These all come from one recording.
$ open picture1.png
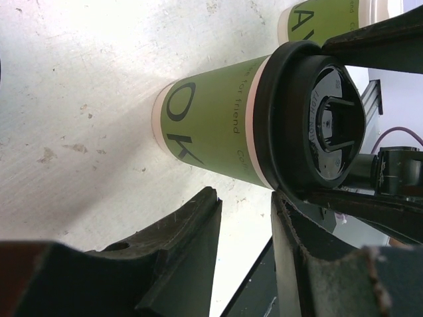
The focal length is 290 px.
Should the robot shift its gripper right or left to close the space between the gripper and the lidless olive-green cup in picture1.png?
right

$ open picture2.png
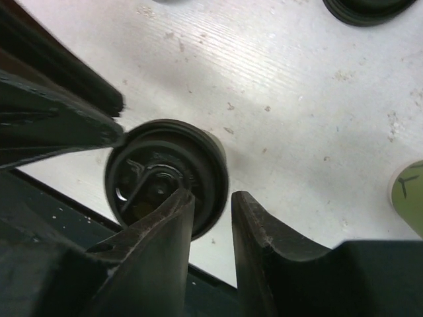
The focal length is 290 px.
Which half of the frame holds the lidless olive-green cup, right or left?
right

